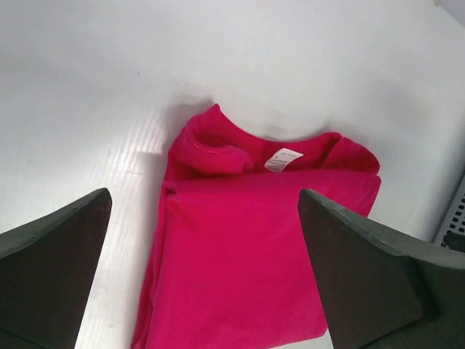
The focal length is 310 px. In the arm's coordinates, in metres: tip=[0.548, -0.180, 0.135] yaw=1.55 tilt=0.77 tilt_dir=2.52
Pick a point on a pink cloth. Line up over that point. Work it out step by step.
Pink cloth: pixel (229, 283)
Where the gripper would land: (132, 152)
Offset right in the image ~ 0.078 m
Offset up in the image ~ -0.127 m
Image right, in the arm's axes = (cos(yaw), sin(yaw)) = (cos(1.55), sin(1.55)) = (0.021, 1.000)
Image up, in the arm's axes = (-sin(yaw), cos(yaw)) = (-1.000, 0.021)
Move = offset right * image right + offset up * image up = 0.078 * (0.021, 1.000) + (-0.127) * (-1.000, 0.021) = (0.129, 0.075) m
Target = tip + move = (0.548, -0.180) + (0.129, 0.075) = (0.677, -0.105) m
Length of the move = sqrt(0.129**2 + 0.075**2) = 0.149 m
Already lined up (within 0.02 m)? 0.149 >= 0.02, so no
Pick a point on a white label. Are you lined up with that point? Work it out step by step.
White label: pixel (284, 155)
Where the gripper would land: (132, 152)
Offset right in the image ~ 0.137 m
Offset up in the image ~ -0.014 m
Image right, in the arm's axes = (cos(yaw), sin(yaw)) = (cos(1.55), sin(1.55)) = (0.021, 1.000)
Image up, in the arm's axes = (-sin(yaw), cos(yaw)) = (-1.000, 0.021)
Move = offset right * image right + offset up * image up = 0.137 * (0.021, 1.000) + (-0.014) * (-1.000, 0.021) = (0.017, 0.137) m
Target = tip + move = (0.548, -0.180) + (0.017, 0.137) = (0.565, -0.043) m
Length of the move = sqrt(0.017**2 + 0.137**2) = 0.138 m
Lined up (within 0.02 m)? 0.138 >= 0.02, so no
